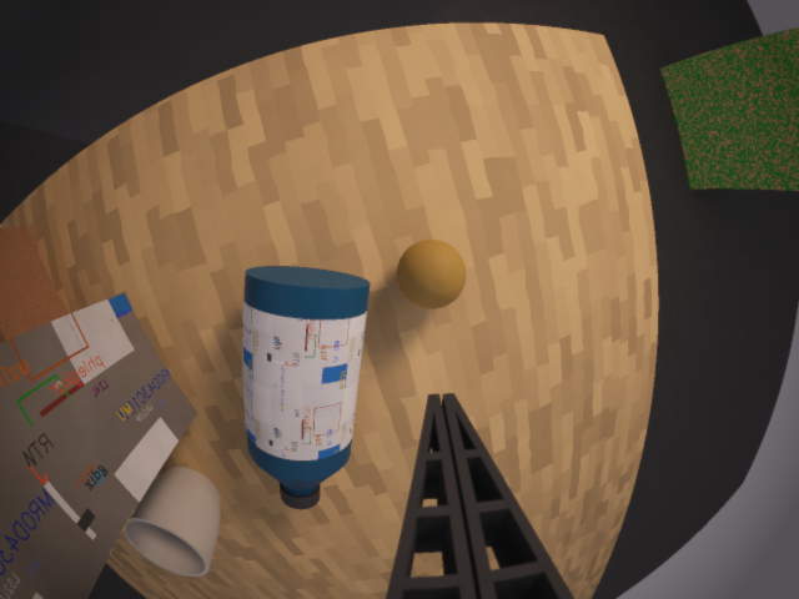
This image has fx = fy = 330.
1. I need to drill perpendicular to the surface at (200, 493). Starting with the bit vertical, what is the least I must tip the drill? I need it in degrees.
81
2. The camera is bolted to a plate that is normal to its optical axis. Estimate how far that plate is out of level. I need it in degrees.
15
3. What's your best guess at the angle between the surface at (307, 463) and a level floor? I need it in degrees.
13
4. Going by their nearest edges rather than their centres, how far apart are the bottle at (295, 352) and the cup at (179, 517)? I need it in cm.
7.4
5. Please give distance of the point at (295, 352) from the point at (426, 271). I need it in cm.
8.2
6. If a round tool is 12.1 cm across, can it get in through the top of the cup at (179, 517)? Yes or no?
no
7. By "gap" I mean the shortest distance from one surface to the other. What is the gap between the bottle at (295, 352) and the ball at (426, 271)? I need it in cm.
1.8
